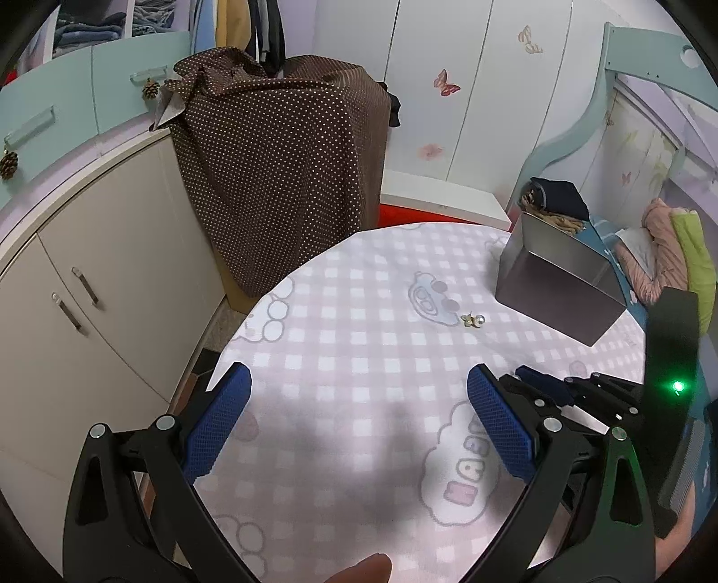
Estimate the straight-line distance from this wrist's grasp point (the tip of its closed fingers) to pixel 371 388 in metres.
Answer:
0.064

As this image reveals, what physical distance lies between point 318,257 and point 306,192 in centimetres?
35.3

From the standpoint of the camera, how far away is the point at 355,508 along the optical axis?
0.124m

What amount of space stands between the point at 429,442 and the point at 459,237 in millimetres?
251

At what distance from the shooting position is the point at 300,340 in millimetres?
205

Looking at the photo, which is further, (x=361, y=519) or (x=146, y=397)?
(x=146, y=397)

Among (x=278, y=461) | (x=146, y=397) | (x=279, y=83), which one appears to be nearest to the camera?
(x=278, y=461)

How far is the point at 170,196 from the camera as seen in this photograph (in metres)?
0.570

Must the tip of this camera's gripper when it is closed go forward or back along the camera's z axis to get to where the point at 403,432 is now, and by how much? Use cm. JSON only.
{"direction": "forward", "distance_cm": 3.2}

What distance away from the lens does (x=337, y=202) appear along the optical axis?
61.4 cm

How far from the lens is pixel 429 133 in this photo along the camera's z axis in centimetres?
111.6

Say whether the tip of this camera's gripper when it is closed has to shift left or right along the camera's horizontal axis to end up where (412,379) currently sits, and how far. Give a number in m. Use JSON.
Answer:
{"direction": "right", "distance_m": 0.039}

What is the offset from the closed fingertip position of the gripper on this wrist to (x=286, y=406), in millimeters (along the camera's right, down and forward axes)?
(-48, 43, 36)

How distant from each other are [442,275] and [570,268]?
18.2cm

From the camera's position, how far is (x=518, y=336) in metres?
0.229

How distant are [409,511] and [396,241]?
26.2 centimetres

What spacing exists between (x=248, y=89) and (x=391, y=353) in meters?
0.606

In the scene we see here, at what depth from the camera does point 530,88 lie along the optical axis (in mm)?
830

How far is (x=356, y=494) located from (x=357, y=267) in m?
0.199

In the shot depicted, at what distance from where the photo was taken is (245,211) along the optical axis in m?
0.684

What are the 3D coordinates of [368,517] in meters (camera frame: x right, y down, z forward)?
(0.005, 0.134, 0.120)

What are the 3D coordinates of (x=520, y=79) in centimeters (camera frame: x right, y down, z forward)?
(73.4, -95.4, 81.5)

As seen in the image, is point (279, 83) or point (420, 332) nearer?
point (420, 332)

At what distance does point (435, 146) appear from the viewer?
3.804 feet

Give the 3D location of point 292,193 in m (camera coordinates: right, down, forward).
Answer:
(-0.159, -0.225, 0.612)

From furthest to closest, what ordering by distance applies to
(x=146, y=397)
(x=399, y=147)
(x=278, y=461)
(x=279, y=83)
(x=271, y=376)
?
(x=399, y=147), (x=146, y=397), (x=279, y=83), (x=271, y=376), (x=278, y=461)
